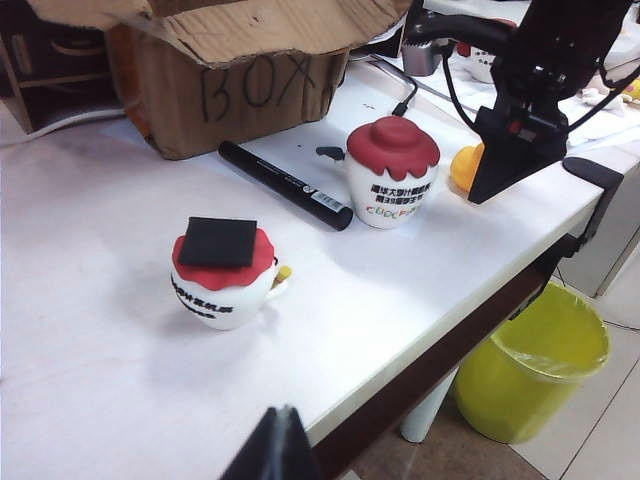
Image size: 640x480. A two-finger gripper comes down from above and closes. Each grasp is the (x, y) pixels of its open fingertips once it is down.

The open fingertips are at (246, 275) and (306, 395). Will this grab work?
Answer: No

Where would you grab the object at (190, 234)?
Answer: [[160, 276], [306, 280]]

